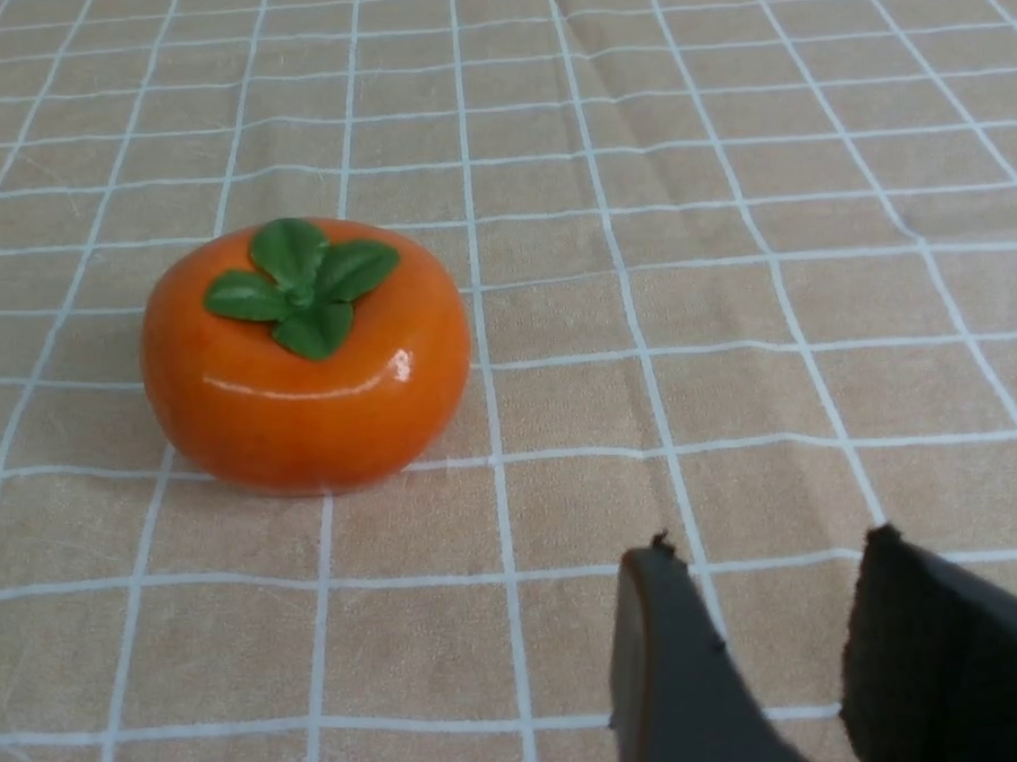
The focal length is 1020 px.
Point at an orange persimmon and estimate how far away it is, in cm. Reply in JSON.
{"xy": [306, 329], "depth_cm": 25.1}
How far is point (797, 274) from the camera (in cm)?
32.9
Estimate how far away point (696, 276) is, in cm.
33.4
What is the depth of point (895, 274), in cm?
32.4
